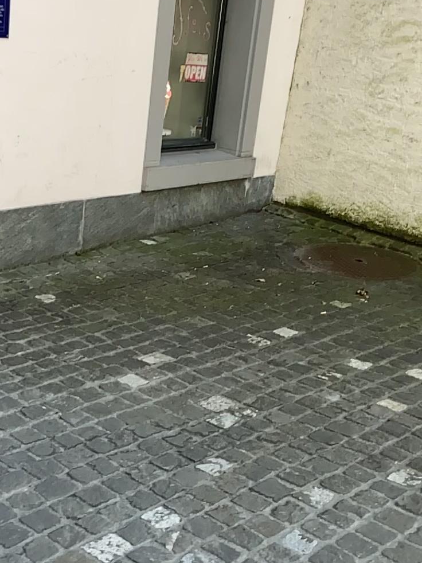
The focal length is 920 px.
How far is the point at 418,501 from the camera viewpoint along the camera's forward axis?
269cm

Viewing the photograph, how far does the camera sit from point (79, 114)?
15.5 ft

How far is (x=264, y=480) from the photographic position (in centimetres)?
276

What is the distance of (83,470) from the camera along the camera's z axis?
9.00 feet

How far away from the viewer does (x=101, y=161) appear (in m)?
4.93

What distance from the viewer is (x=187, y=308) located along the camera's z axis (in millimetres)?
4268

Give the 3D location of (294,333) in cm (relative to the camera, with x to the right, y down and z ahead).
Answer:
(36, 23, 403)

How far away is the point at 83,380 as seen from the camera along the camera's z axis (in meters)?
3.39

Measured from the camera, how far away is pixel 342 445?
302cm

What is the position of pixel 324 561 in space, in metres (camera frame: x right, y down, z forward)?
(0.29, 0.72, 2.37)

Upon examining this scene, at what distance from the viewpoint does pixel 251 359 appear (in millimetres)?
3711
